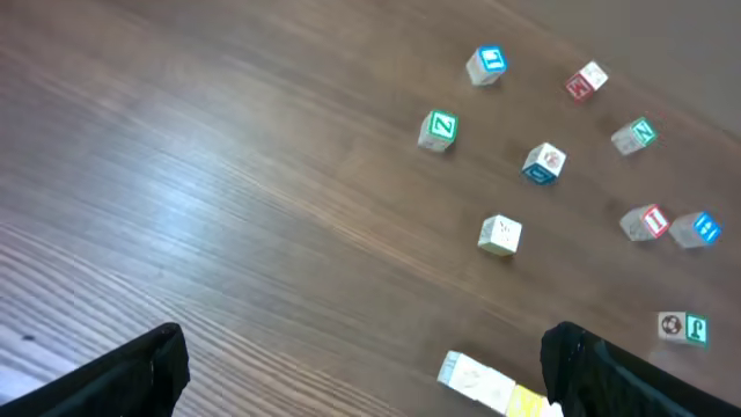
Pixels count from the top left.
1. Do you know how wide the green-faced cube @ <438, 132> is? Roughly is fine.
roughly 36 mm
